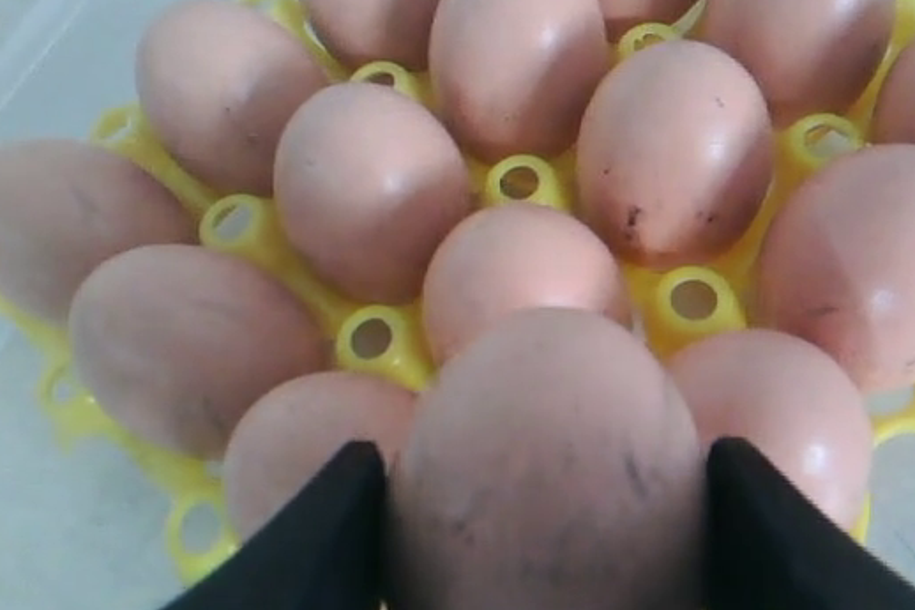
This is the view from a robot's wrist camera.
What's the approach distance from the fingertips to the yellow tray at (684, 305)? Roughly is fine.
Something like 3in.
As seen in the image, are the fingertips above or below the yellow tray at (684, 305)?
The fingertips appear below the yellow tray at (684, 305) in the image.
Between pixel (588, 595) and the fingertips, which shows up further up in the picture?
In the picture, the fingertips appear further up.
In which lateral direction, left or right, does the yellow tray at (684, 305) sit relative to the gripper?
For the yellow tray at (684, 305), it's right.
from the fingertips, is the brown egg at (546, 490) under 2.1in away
yes
